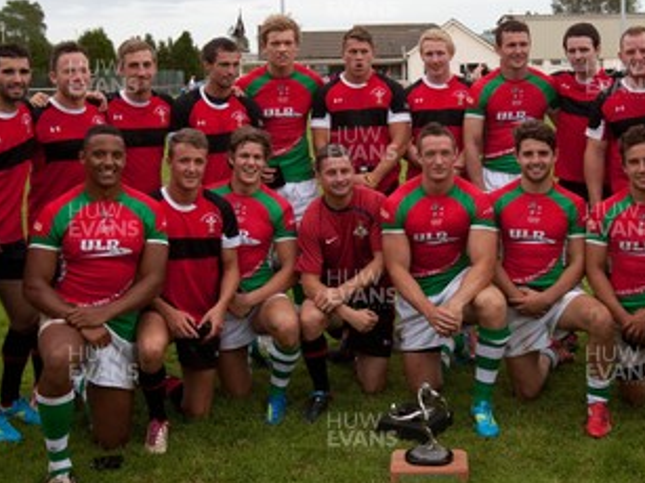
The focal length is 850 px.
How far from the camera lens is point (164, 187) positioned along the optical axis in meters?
5.67

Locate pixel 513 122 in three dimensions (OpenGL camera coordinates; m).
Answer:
(1.55, 0.96, -6.76)

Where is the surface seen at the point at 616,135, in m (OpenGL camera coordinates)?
(2.19, 0.79, -6.15)

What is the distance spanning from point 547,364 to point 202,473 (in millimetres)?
2500

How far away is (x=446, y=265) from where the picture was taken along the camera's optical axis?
573cm

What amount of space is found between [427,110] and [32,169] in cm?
305

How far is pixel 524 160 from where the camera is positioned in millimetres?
5420

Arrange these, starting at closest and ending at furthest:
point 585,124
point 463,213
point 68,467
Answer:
point 68,467
point 463,213
point 585,124

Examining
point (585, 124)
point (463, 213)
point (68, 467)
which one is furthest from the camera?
point (585, 124)

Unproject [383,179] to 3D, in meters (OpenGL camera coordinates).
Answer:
(0.50, 0.50, -6.84)

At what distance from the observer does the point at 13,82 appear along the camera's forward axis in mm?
5317

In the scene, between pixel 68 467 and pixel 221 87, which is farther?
pixel 221 87

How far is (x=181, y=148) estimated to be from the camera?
532cm

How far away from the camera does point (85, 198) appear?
5026 millimetres

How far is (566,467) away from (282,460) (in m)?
1.63

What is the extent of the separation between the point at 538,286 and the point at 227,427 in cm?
223

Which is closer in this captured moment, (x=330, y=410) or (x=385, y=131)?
(x=330, y=410)

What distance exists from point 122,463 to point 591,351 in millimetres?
2916

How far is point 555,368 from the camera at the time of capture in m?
6.43

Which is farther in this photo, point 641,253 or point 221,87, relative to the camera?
point 221,87

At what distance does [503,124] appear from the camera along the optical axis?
22.2 ft

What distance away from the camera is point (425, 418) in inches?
201

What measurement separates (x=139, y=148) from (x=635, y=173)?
11.5ft
